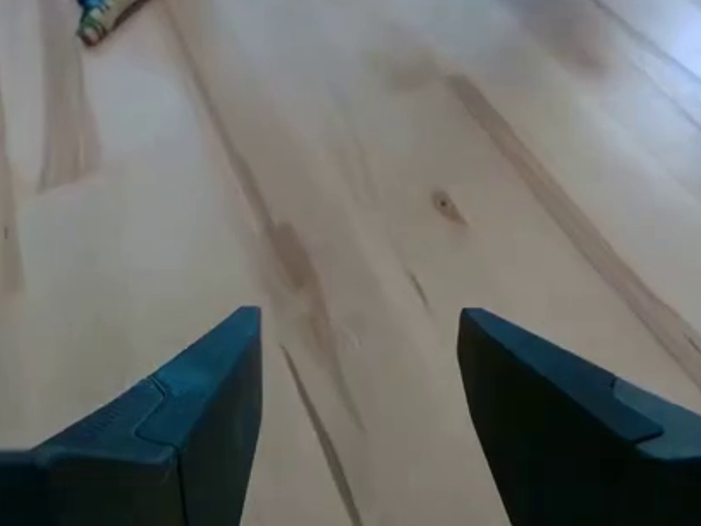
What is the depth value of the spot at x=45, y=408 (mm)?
Estimated at 193 mm.
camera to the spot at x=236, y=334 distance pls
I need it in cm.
9.1 cm, roughly.
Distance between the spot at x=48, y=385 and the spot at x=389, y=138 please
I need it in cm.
It comes to 17.1 cm.
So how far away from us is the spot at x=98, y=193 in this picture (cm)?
24.3 cm, roughly.
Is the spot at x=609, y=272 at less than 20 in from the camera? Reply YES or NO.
YES
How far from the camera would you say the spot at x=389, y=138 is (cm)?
The depth is 25.3 cm.
